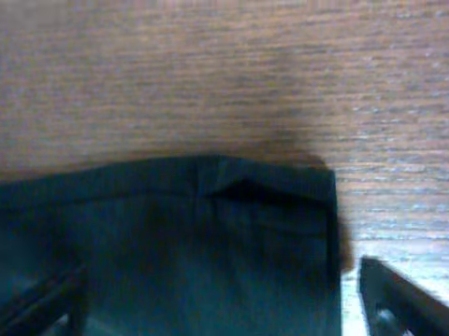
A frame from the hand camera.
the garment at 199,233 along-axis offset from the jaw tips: 0.7 inches
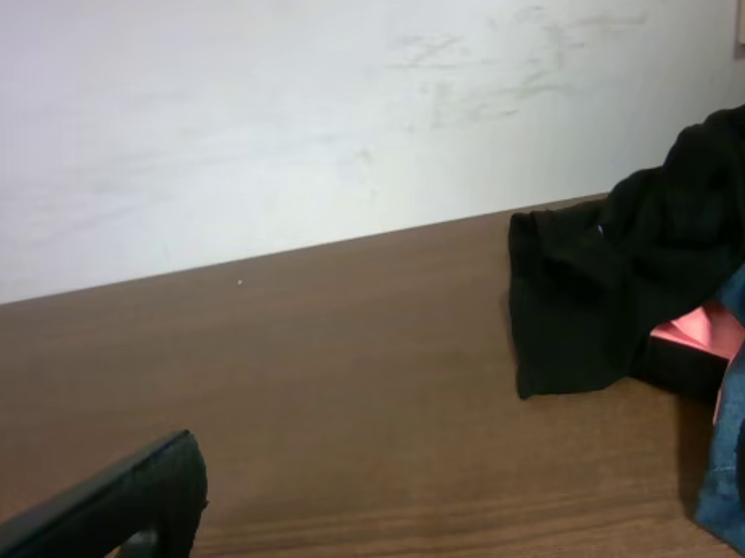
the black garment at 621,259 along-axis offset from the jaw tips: 9.8 inches
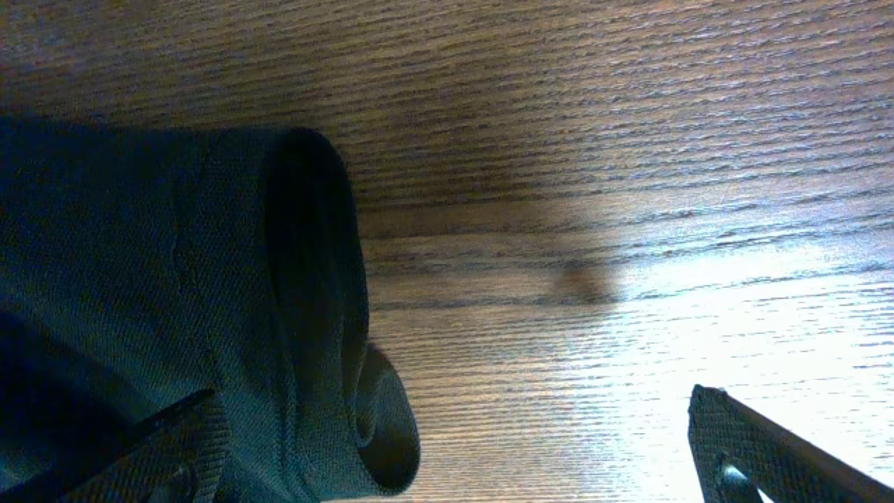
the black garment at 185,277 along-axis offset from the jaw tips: 0.5 inches
